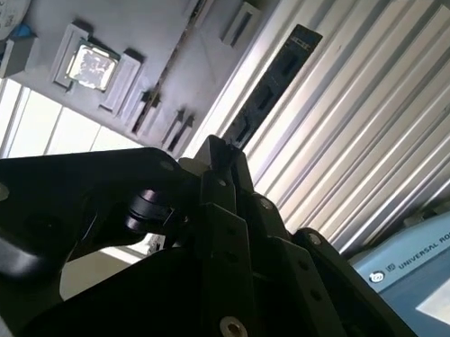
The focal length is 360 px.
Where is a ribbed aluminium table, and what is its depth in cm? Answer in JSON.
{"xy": [372, 92], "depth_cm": 33.0}
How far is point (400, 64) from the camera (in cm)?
31.9
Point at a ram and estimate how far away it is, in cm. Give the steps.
Location: (272, 87)
Edge pixels: (231, 142), (310, 30)
Apparent size = sqrt((310 - 231)^2 + (142 - 30)^2) = 137 px
Real size: about 5.4 cm
Distance = focal length * real size / apparent size = 360 * 5.4 / 137 = 14.2 cm
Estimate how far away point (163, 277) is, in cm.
7.9
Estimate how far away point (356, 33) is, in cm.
30.7
